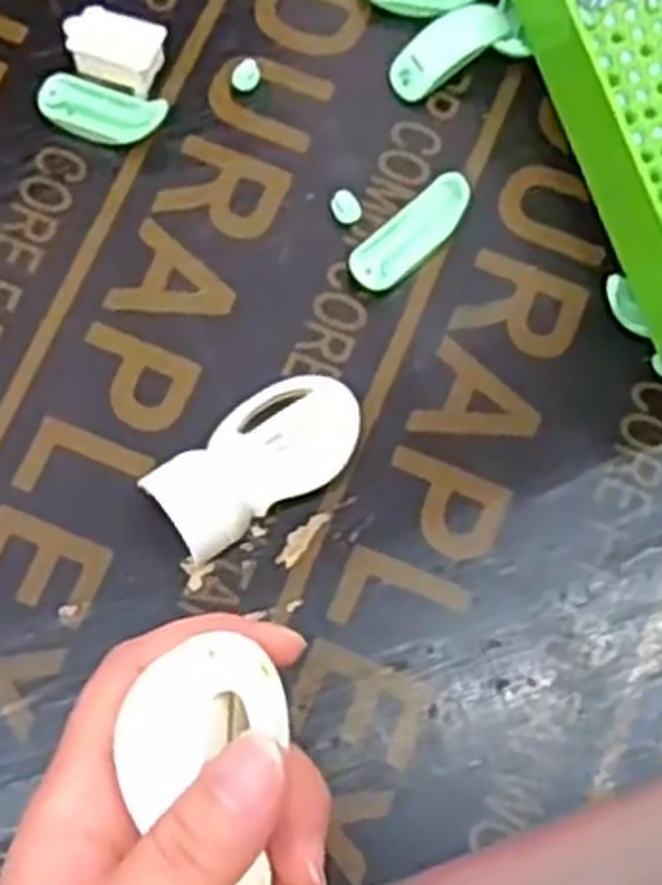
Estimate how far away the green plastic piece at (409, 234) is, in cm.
33.6
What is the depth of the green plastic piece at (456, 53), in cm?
35.5
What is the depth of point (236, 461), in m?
0.313
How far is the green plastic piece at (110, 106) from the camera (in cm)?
34.8
